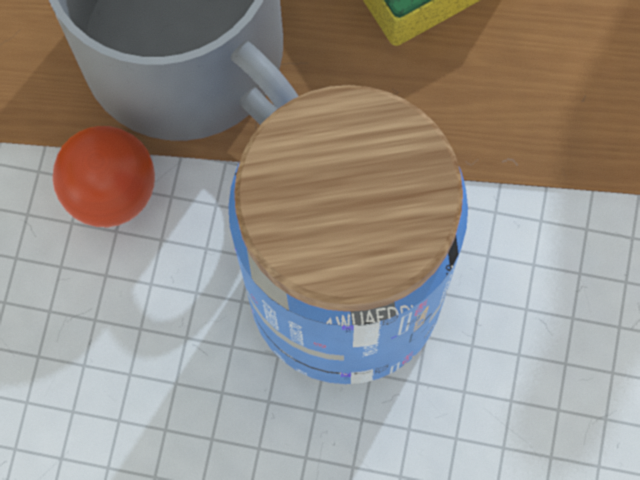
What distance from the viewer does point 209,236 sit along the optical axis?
0.623 meters

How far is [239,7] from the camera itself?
64.5 centimetres

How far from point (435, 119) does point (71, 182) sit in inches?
6.38

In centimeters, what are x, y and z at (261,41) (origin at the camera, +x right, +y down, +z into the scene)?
(-2.4, -8.0, 58.2)

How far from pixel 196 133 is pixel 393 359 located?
0.138 metres

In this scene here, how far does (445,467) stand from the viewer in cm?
59.7

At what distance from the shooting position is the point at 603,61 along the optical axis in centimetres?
64.0

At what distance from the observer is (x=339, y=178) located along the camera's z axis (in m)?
0.474

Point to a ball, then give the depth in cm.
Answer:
(103, 176), 58.5 cm

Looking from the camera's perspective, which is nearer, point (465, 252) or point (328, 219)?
point (328, 219)

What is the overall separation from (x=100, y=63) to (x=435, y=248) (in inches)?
6.76

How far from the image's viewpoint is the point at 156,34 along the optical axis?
64.2 cm

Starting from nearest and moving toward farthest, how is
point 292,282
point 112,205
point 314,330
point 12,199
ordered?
1. point 292,282
2. point 314,330
3. point 112,205
4. point 12,199

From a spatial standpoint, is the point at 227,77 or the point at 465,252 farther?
the point at 465,252

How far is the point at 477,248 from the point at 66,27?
0.651 feet

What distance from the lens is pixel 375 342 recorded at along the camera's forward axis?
51.8 cm

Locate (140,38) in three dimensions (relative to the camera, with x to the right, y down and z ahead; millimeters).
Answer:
(-80, -90, 641)

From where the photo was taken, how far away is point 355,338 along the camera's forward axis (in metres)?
0.504
